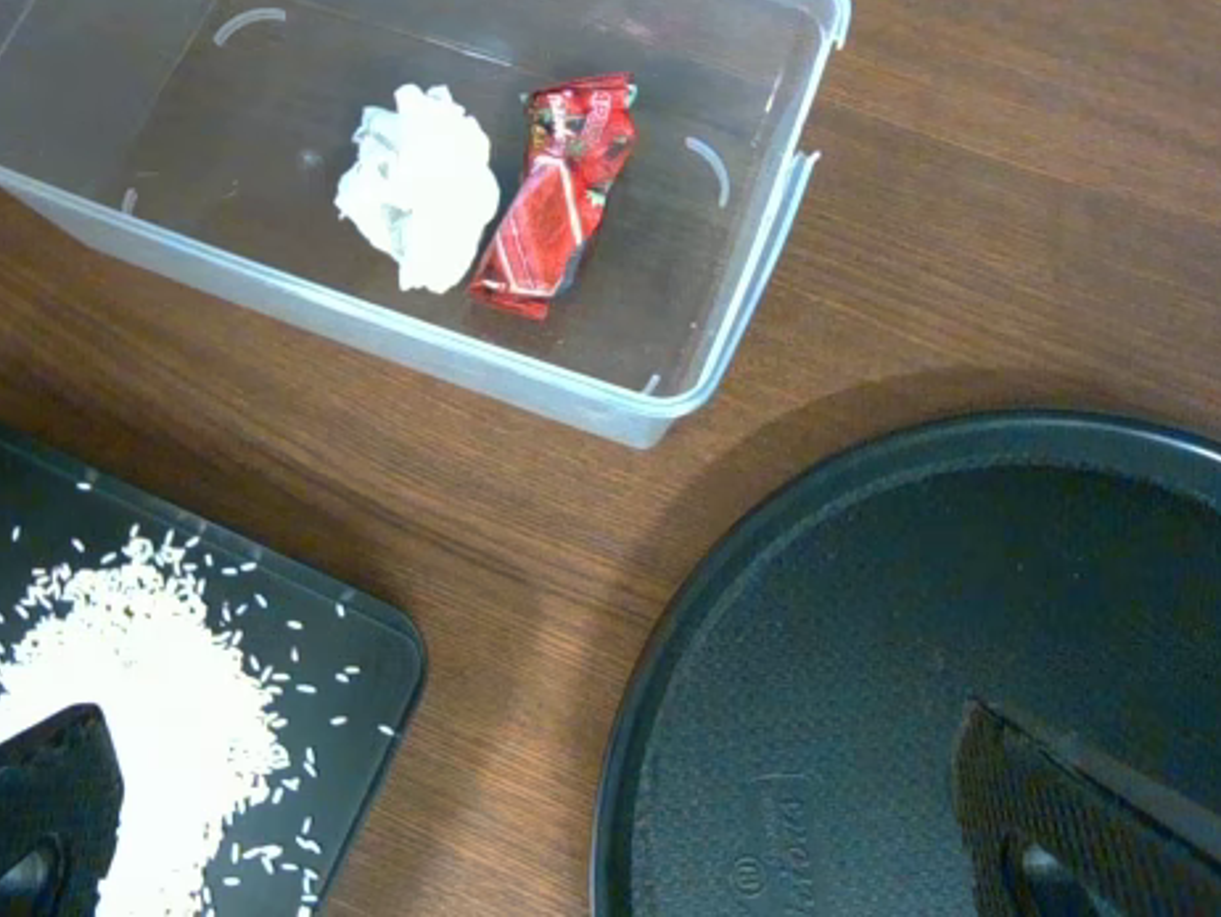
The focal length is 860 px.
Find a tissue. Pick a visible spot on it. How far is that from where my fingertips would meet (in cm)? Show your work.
Where the fingertips would meet: at (531, 747), depth ≈ 9.5 cm
Tissue: at (418, 186), depth ≈ 36.8 cm
Forward = object depth - fingertip depth = 36.8 - 9.5 = 27.3 cm
Right of the fingertips ≈ -5.1 cm
Down from the fingertips ≈ -14.4 cm
Straight-line distance = √(forward² + right² + down²) = √(27.3² + (-5.1)² + (-14.4)²) = 31.3 cm
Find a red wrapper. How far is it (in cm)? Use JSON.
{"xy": [582, 133], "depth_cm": 38.2}
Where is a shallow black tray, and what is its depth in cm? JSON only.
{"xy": [1063, 564], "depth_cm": 35.2}
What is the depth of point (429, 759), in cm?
34.6
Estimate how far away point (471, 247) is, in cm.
37.9
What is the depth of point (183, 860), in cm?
33.7
